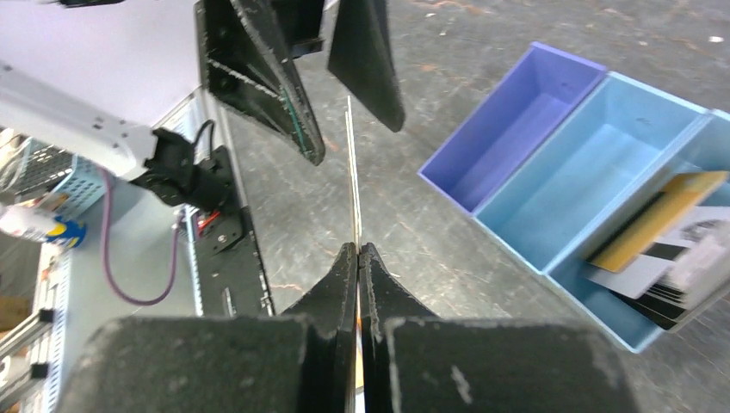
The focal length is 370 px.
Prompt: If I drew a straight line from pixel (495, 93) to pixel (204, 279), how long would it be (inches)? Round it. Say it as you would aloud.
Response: nineteen inches

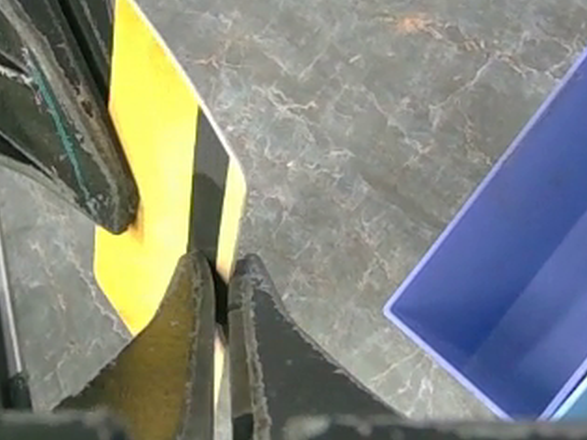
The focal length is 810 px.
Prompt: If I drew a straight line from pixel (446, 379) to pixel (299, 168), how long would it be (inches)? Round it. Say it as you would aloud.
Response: six inches

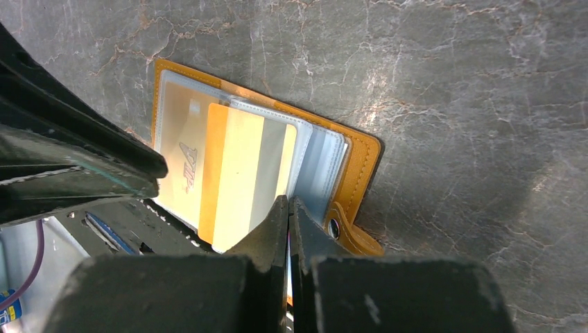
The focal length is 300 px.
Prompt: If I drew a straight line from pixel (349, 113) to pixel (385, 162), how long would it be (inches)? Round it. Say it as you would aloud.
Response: one inch

